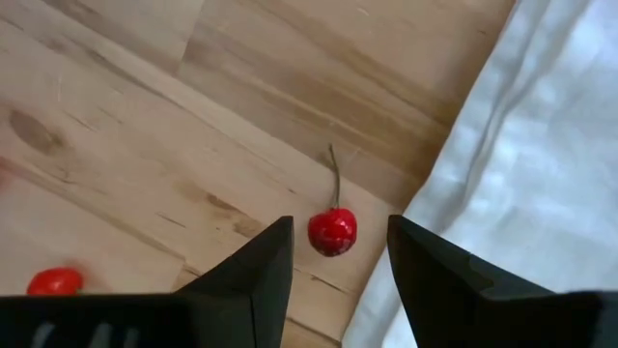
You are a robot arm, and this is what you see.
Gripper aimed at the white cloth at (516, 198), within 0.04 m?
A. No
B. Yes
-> A.
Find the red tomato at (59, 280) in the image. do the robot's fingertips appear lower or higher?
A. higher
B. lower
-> A.
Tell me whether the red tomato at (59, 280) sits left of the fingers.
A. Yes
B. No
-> A.
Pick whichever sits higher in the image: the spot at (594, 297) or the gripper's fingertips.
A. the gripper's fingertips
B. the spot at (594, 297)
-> A.
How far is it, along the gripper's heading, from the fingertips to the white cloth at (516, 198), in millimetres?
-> 22 mm
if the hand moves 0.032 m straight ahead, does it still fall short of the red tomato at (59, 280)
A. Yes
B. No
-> A.
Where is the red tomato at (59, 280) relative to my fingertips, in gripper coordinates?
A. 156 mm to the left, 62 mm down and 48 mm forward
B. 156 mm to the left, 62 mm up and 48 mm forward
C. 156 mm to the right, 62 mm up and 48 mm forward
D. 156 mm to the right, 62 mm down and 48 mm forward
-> A.
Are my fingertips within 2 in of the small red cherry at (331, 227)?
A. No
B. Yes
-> B.
